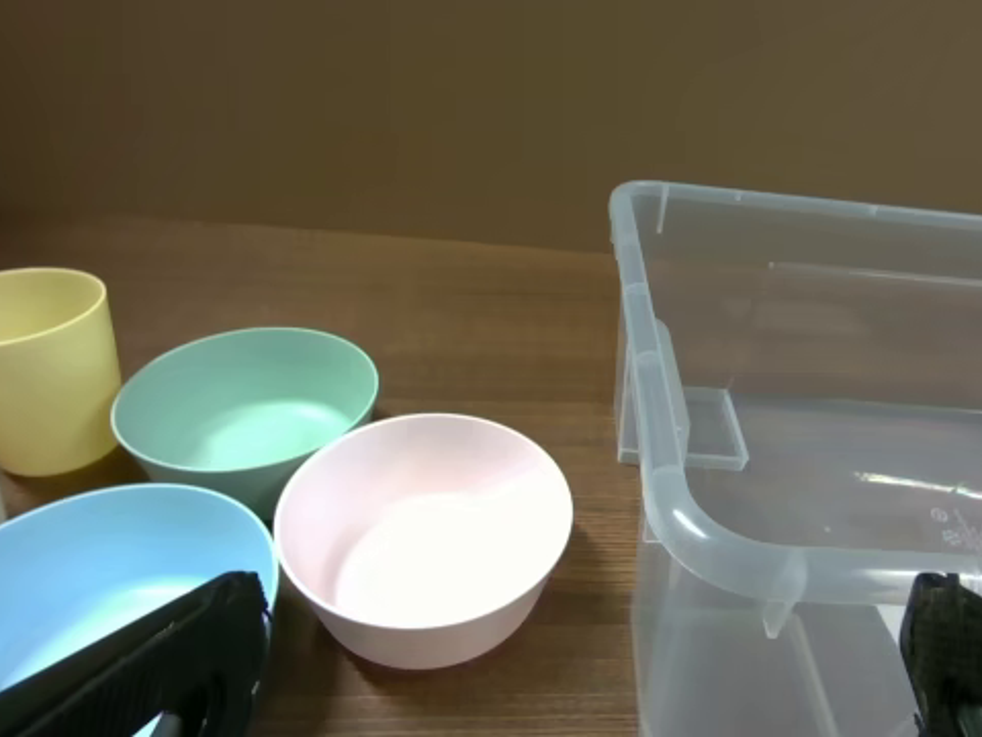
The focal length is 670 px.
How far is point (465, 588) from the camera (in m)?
0.291
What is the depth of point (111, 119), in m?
0.547
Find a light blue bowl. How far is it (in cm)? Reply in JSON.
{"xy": [58, 576], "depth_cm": 25.5}
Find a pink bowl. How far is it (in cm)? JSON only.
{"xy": [426, 510], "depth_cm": 32.2}
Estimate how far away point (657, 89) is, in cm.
54.3
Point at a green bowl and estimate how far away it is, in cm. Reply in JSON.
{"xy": [256, 392], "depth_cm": 37.5}
